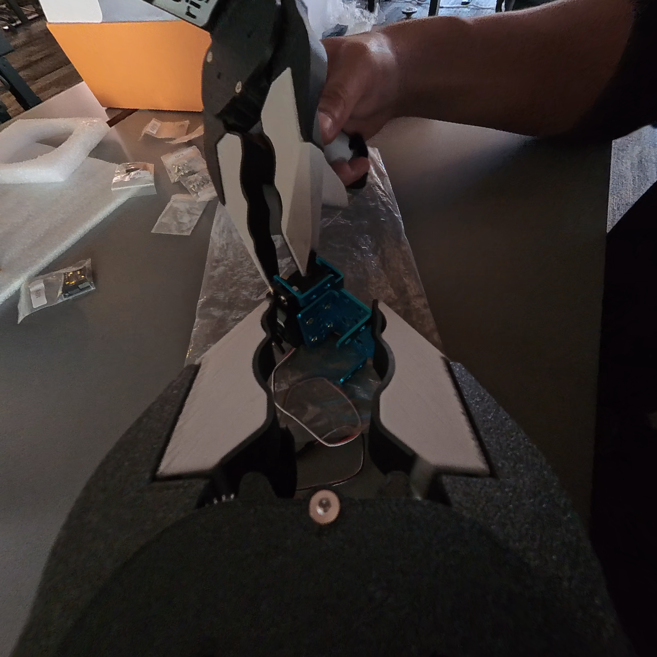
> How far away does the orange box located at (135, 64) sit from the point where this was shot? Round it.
approx. 34 centimeters
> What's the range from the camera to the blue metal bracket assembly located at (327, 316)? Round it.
approx. 16 centimeters
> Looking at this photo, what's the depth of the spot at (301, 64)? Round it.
approx. 13 centimeters
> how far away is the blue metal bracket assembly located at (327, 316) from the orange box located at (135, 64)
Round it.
approx. 44 centimeters
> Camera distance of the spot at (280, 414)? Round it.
approx. 17 centimeters
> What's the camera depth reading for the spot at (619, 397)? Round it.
approx. 15 centimeters
